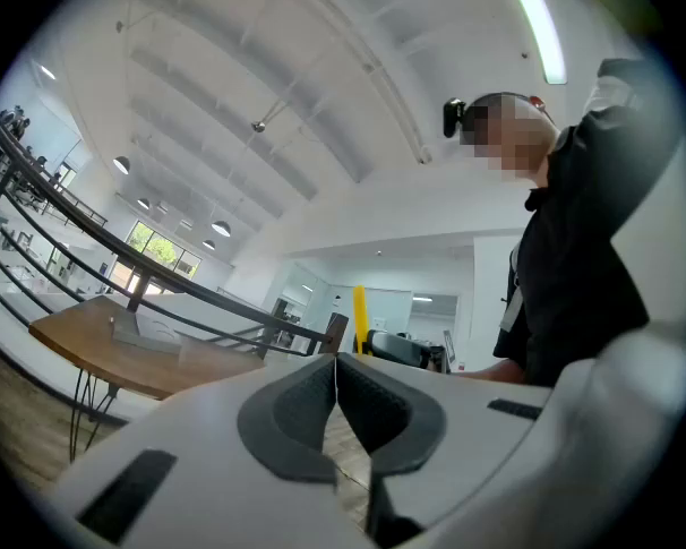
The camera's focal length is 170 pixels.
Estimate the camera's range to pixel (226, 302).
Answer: roughly 1012 millimetres
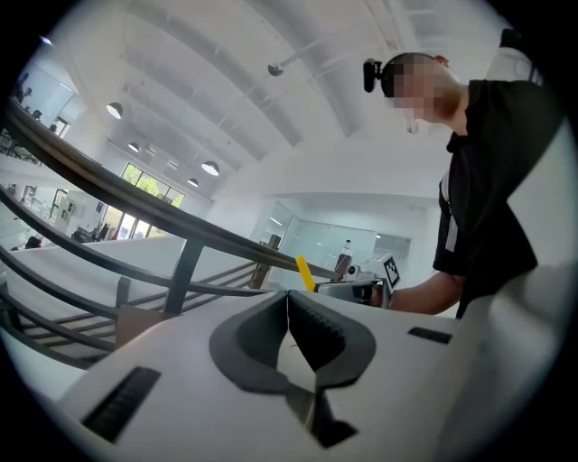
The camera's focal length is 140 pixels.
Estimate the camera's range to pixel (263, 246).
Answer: roughly 617 millimetres
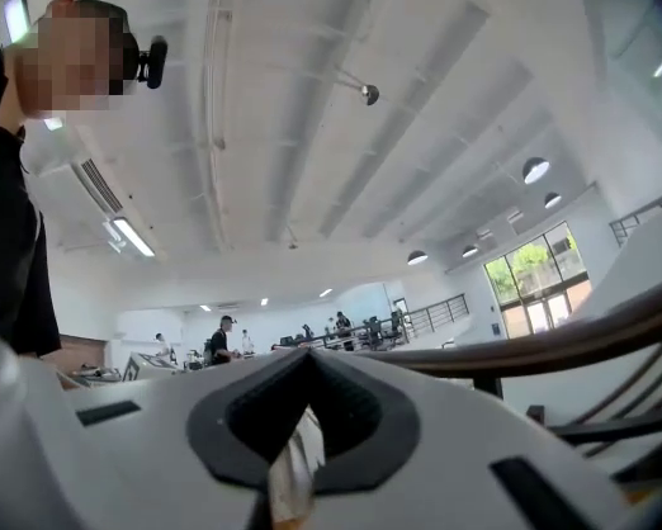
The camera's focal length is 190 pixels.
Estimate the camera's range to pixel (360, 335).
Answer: roughly 5101 millimetres
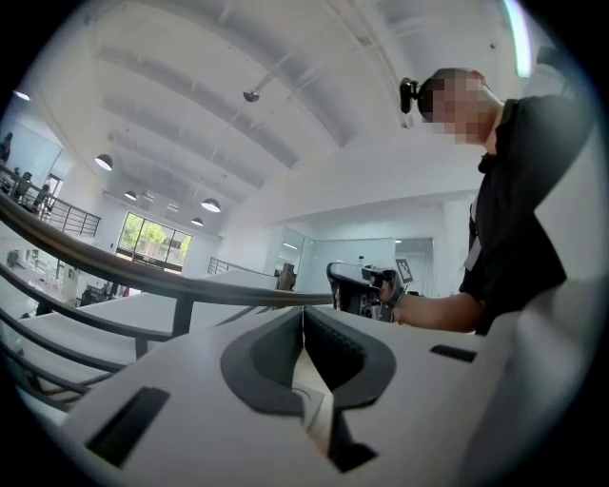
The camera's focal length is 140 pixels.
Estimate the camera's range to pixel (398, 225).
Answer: roughly 3308 millimetres
